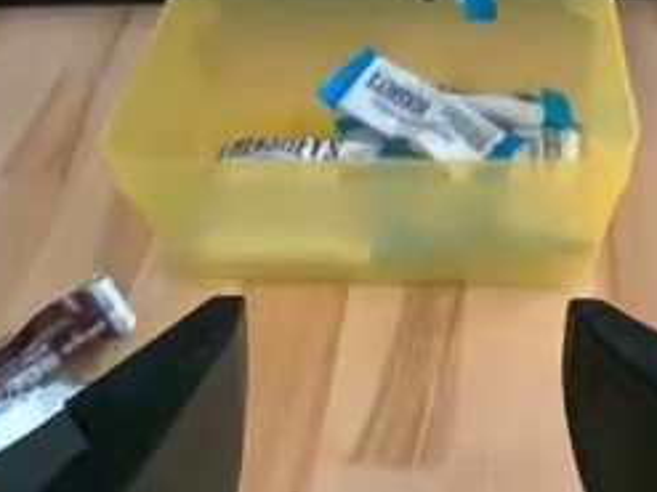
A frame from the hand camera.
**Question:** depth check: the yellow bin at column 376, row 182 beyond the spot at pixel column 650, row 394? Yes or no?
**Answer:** Yes

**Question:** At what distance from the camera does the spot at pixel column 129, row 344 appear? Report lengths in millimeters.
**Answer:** Somewhere near 325mm.

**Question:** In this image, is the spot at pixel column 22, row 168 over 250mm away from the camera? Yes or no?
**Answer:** Yes

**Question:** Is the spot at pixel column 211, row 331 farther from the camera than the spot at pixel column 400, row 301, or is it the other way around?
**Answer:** The spot at pixel column 400, row 301, it's more distant.

